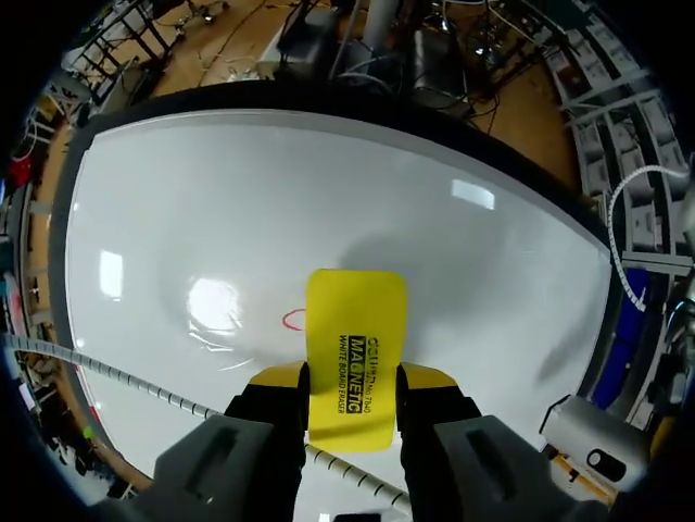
| Distance (pixel (253,324), the yellow eraser at (355,349)) | 94 millimeters |
| distance camera to the yellow eraser at (355,349) | 103 millimeters |
| pixel (253,324) z distance from camera | 157 millimeters |
